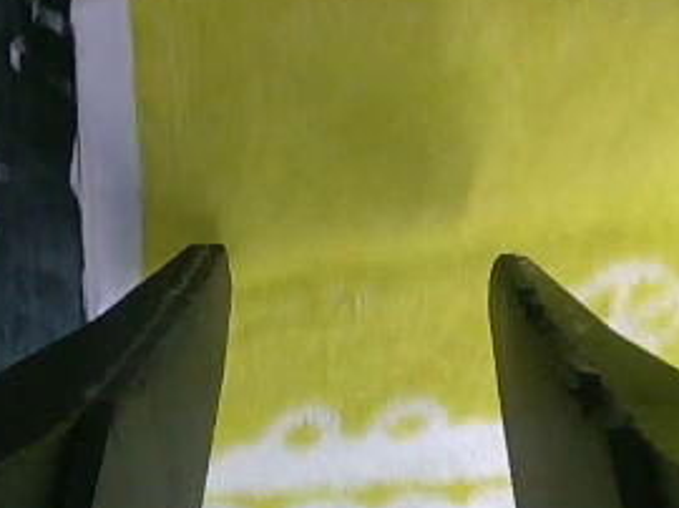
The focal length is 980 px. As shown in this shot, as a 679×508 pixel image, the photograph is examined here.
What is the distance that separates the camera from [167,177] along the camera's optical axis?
0.152 metres

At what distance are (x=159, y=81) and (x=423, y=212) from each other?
0.163 ft

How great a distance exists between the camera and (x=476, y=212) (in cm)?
16.7

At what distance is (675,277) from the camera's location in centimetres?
19.2

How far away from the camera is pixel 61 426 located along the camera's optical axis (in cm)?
8.2

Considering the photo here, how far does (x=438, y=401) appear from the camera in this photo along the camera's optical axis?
7.62 inches

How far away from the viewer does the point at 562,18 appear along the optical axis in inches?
5.96

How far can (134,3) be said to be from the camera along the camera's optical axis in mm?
134

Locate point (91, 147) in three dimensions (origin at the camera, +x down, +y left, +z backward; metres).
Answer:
(-0.016, 0.037, -0.148)

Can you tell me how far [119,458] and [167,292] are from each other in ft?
0.112

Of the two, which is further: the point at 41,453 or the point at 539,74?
the point at 539,74

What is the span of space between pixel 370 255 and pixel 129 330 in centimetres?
6.6

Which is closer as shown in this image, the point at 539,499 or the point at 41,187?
the point at 539,499

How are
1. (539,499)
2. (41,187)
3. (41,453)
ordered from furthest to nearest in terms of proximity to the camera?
1. (41,187)
2. (539,499)
3. (41,453)

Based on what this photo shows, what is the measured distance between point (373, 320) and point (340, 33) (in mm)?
55

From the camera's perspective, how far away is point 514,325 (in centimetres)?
13.0

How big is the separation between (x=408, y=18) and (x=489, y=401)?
0.085 metres

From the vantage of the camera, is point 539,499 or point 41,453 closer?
point 41,453

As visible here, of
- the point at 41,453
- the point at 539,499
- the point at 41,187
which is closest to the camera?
the point at 41,453

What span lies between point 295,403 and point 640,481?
4.58 inches

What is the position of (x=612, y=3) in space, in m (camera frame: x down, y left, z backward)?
(-0.040, -0.044, -0.152)

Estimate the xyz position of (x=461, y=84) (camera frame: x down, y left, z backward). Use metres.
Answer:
(-0.027, -0.019, -0.152)

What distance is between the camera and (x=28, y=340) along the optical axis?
168mm
